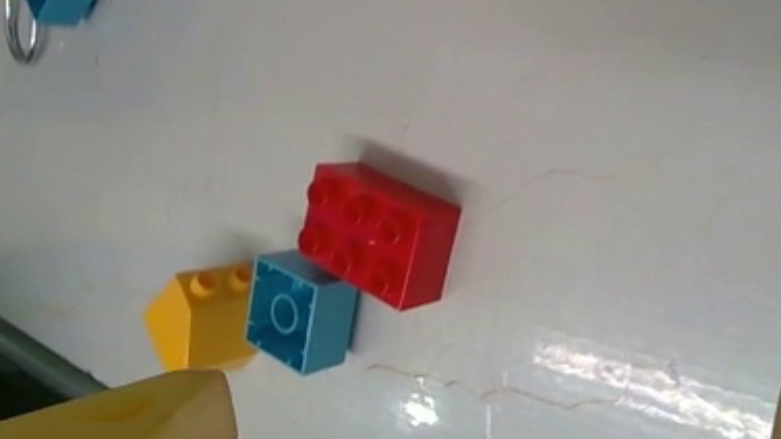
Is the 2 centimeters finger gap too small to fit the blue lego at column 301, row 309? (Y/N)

Y.

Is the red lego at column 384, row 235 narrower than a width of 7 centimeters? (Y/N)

Y.

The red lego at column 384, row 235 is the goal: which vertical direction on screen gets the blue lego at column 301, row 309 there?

Up.

